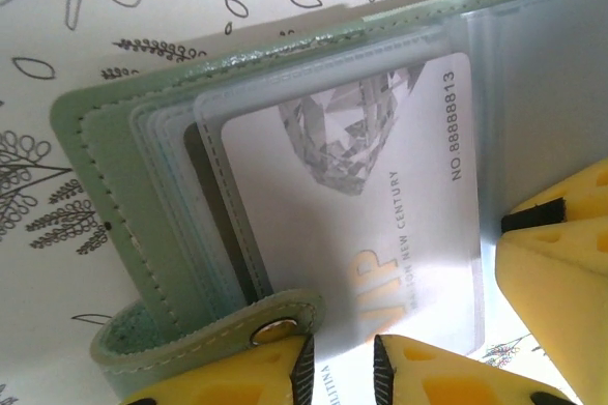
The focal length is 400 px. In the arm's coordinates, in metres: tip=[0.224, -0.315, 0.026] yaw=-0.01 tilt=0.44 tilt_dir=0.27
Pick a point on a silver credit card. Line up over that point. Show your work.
Silver credit card: pixel (352, 193)
Going straight down, the gripper lands at: (335, 342)
Gap right in the picture ~ 0.004 m
Gap up in the picture ~ 0.037 m
Picture right, in the arm's axes = (cos(yaw), sin(yaw)) = (cos(-0.01), sin(-0.01)) = (1.000, -0.010)
Picture up, in the arm's axes = (-sin(yaw), cos(yaw)) = (0.010, 1.000)
Move = gap right * picture right + gap up * picture up = 0.004 * (1.000, -0.010) + 0.037 * (0.010, 1.000) = (0.004, 0.037) m
Target = tip + move = (0.224, -0.315) + (0.004, 0.037) = (0.228, -0.278) m
Length of the move = sqrt(0.004**2 + 0.037**2) = 0.037 m
Lined up before moving (within 0.02 m)? 0.037 >= 0.02, so no
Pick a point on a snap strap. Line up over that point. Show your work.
Snap strap: pixel (208, 334)
Going straight down, the gripper lands at: (335, 342)
Gap right in the picture ~ -0.029 m
Gap up in the picture ~ 0.015 m
Picture right, in the arm's axes = (cos(yaw), sin(yaw)) = (cos(-0.01), sin(-0.01)) = (1.000, -0.010)
Picture up, in the arm's axes = (-sin(yaw), cos(yaw)) = (0.010, 1.000)
Move = gap right * picture right + gap up * picture up = -0.029 * (1.000, -0.010) + 0.015 * (0.010, 1.000) = (-0.029, 0.015) m
Target = tip + move = (0.224, -0.315) + (-0.029, 0.015) = (0.195, -0.300) m
Length of the move = sqrt((-0.029)**2 + 0.015**2) = 0.033 m
Lined up before moving (within 0.02 m)? 0.033 >= 0.02, so no
